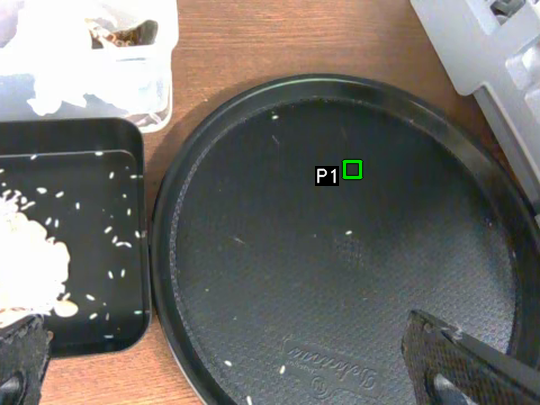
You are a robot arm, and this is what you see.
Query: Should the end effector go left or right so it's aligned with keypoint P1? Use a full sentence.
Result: To center on keypoint P1, the arm must translate right.
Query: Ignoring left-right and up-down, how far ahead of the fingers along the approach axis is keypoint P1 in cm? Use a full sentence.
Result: Measured along the approach axis, the fingertips are short of keypoint P1 by 27.3 cm.
